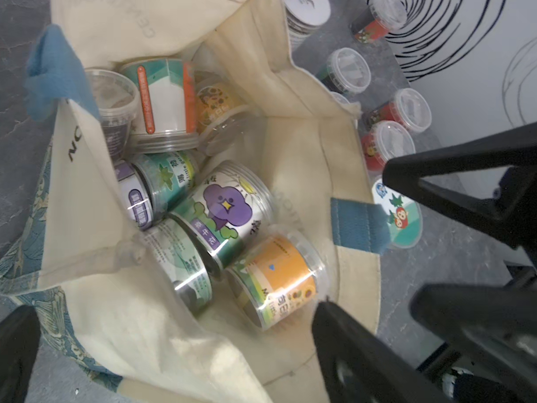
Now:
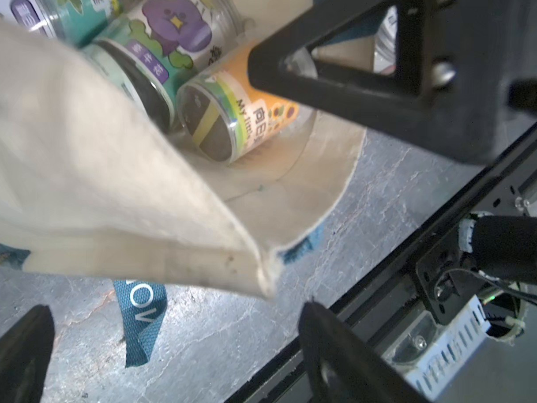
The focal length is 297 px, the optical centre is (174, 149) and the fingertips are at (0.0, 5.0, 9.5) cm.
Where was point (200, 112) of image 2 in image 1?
[239, 290]
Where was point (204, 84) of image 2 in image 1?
[239, 274]
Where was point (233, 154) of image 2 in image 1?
[263, 326]
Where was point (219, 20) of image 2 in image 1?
[259, 203]
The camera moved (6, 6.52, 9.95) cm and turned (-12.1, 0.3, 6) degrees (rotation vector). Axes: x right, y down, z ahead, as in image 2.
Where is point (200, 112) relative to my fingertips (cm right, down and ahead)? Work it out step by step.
Match in image 1: (239, 290)
Lens distortion: small, but non-square pixels can throw off triangulation
Depth: about 16.4 cm
Right of the camera: about 1.5 cm
Down from the camera: about -1.9 cm
Offset = (right, down, depth) - fingertips = (1.5, -1.9, 16.4) - (0.0, 5.0, 9.5) = (1.5, -6.9, 6.9) cm
Between the fingers? no
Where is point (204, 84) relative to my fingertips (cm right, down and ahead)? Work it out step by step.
Match in image 1: (239, 274)
Lens distortion: small, but non-square pixels can throw off triangulation
Depth: about 15.8 cm
Right of the camera: about 1.6 cm
Down from the camera: about -3.2 cm
Offset = (right, down, depth) - fingertips = (1.6, -3.2, 15.8) - (0.0, 5.0, 9.5) = (1.6, -8.2, 6.3) cm
Between the fingers? no
